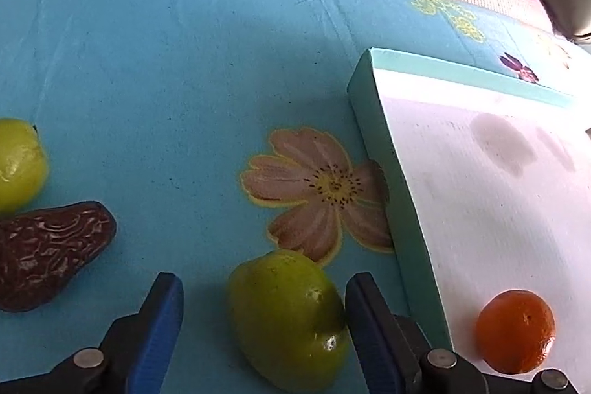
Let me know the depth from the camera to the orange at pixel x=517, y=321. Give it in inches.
About 4.9in.
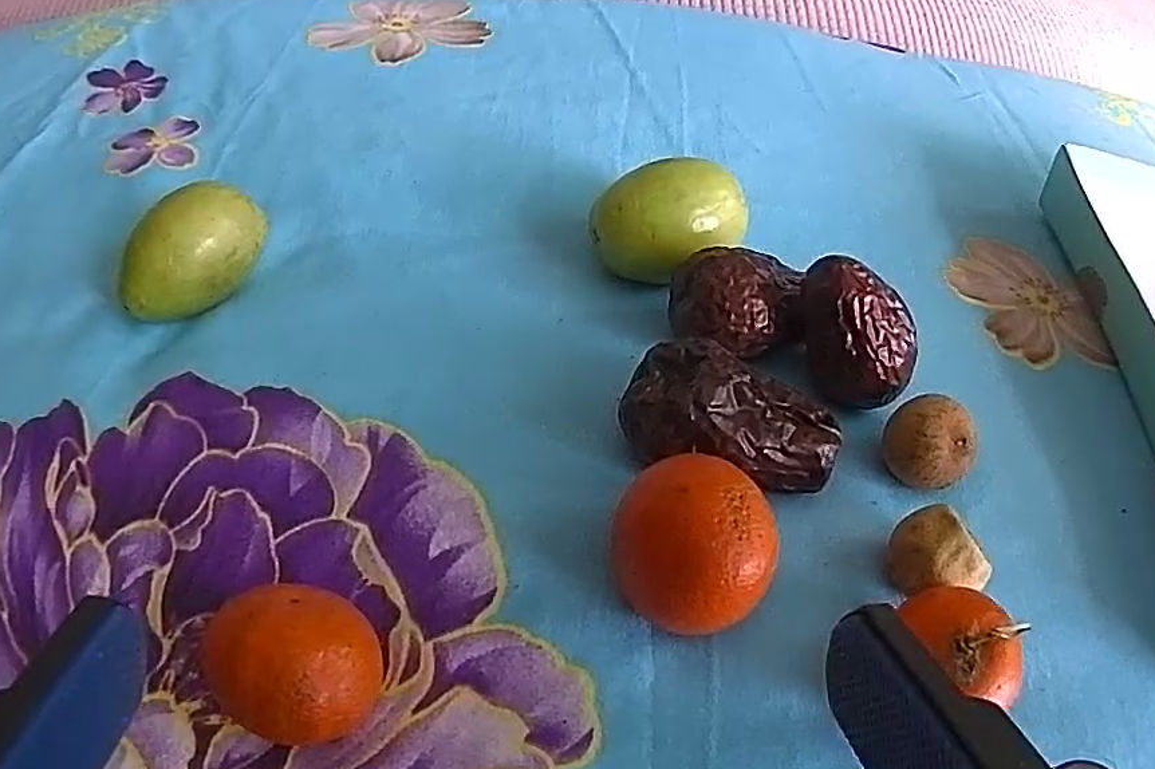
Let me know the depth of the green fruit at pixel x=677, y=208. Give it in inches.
About 9.5in.
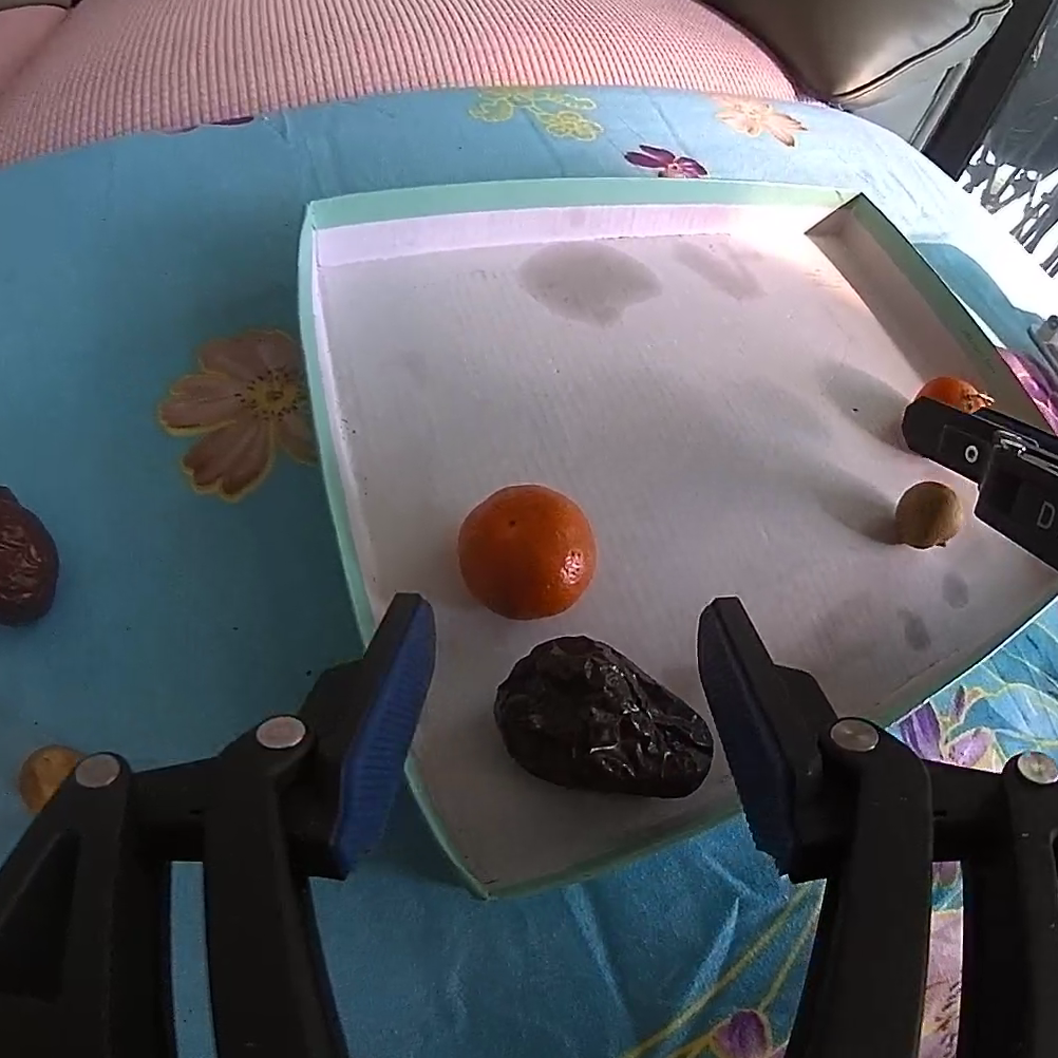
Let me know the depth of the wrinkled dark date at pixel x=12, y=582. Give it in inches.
About 5.0in.
